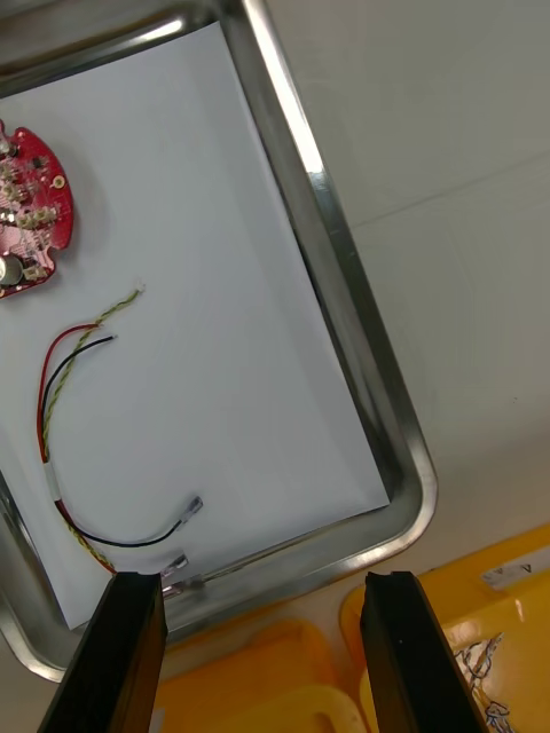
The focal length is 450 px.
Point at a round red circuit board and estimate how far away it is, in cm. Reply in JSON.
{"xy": [30, 218], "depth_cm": 23.5}
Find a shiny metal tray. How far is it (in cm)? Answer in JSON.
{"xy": [344, 332], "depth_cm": 26.4}
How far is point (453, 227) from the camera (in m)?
0.276
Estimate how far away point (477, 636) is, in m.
0.230
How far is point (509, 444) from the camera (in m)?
0.294
